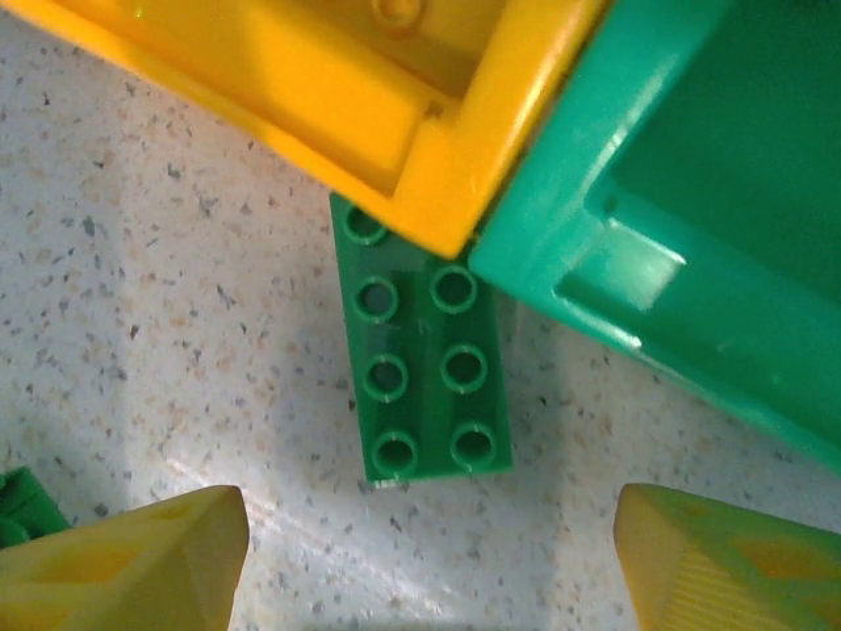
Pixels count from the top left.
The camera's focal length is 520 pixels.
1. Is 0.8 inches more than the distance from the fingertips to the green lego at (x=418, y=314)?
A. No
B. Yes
A
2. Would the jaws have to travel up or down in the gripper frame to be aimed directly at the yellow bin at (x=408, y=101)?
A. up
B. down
A
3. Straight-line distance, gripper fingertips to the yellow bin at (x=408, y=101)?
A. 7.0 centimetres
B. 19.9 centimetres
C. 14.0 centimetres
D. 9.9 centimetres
A
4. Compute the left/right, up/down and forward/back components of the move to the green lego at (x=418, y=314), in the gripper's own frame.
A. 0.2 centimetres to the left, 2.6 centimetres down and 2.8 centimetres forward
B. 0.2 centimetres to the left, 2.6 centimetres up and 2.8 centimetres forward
B
